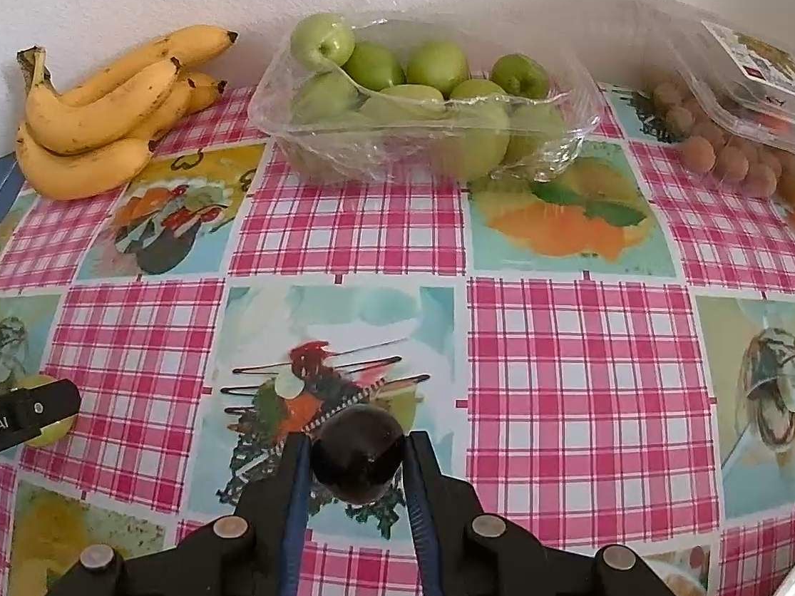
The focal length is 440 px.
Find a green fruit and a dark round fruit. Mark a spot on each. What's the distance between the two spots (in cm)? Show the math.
Green fruit: at (372, 65), depth: about 24.8 cm
Dark round fruit: at (360, 445), depth: about 10.9 cm
Offset across the image: about 20.4 cm
Depth offset = 24.8 - 10.9 = 13.9 cm
Total distance = sqrt(offset across the image^2 + depth offset^2) = sqrt(20.4^2 + 13.9^2) = 24.7 cm
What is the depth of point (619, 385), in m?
0.17
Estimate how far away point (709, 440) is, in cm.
14.6
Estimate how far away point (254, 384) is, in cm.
19.7
